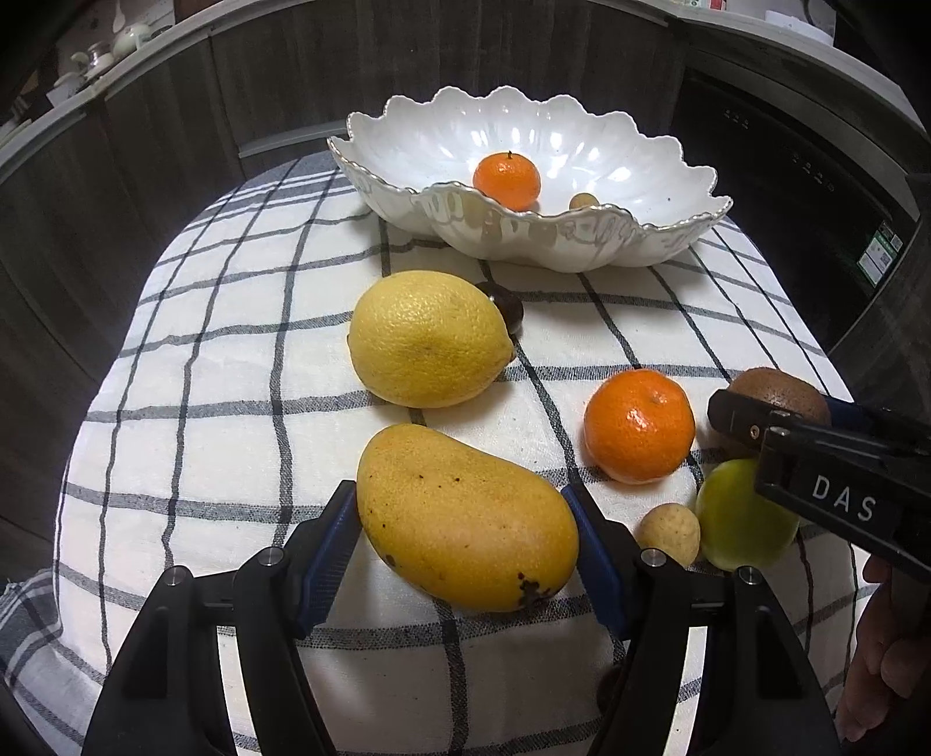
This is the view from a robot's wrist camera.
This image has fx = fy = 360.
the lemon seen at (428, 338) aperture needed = 0.063 meters
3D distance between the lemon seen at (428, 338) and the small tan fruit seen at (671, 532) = 0.109 meters
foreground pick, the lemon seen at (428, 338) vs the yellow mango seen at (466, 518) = the yellow mango
